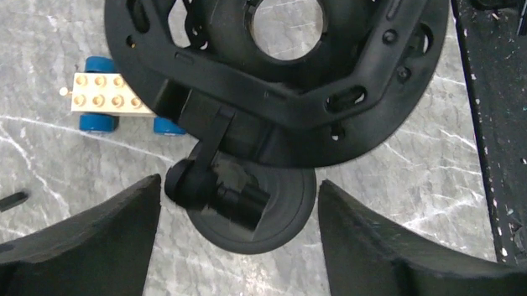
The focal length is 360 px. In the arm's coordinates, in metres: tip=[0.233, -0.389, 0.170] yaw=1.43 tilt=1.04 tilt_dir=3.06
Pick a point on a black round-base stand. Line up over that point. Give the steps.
Black round-base stand: at (288, 184)
Going straight down, the gripper lands at: (239, 186)
Error right in the picture ≈ 0.018 m
Error up in the picture ≈ 0.008 m
Picture right, in the arm's axes = (cos(yaw), sin(yaw)) = (cos(1.43), sin(1.43)) = (0.140, 0.990)
Picture up, in the arm's axes = (-sin(yaw), cos(yaw)) = (-0.990, 0.140)
Move = error right × picture right + error up × picture up = 0.018 × (0.140, 0.990) + 0.008 × (-0.990, 0.140) = (-0.005, 0.019) m
Target = tip + move = (0.233, -0.389) + (-0.005, 0.019) = (0.228, -0.370) m
Length of the move = √((-0.005)² + 0.019²) = 0.01965 m
Lined up before the move (within 0.02 m)? 0.01965 < 0.02, so yes
